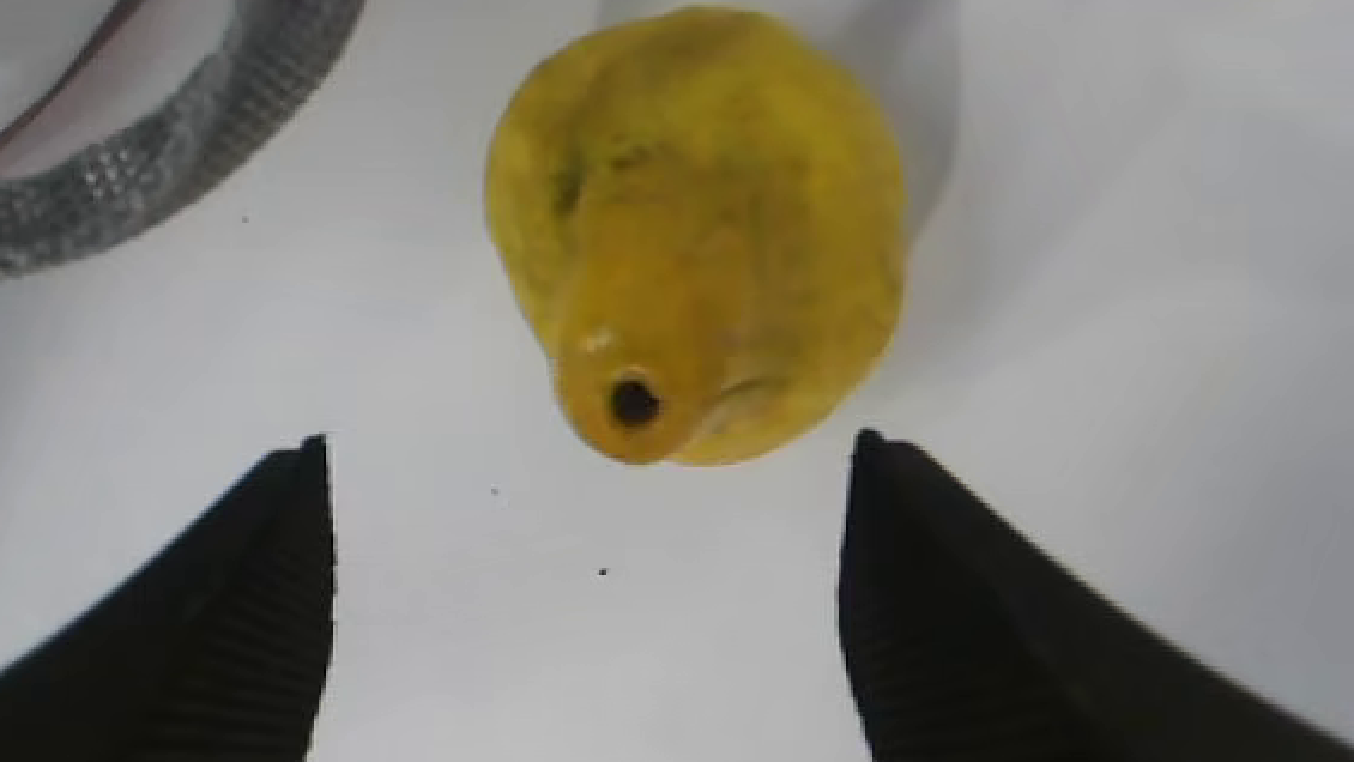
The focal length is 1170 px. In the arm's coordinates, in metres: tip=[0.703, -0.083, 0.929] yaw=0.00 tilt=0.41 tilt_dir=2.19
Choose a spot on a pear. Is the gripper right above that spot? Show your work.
Pear: at (700, 231)
Where the gripper would land: (629, 457)
Error right in the picture ≈ 0.006 m
Error up in the picture ≈ 0.028 m
Picture right, in the arm's axes = (cos(yaw), sin(yaw)) = (cos(0.00), sin(0.00)) = (1.000, 0.000)
Picture up, in the arm's axes = (-sin(yaw), cos(yaw)) = (0.000, 1.000)
Move = error right × picture right + error up × picture up = 0.006 × (1.000, 0.000) + 0.028 × (0.000, 1.000) = (0.006, 0.028) m
Goal = tip + move = (0.703, -0.083) + (0.006, 0.028) = (0.709, -0.055) m
Length of the move = √(0.006² + 0.028²) = 0.029 m
Lined up (within 0.02 m)? 0.029 ≥ 0.02, so no
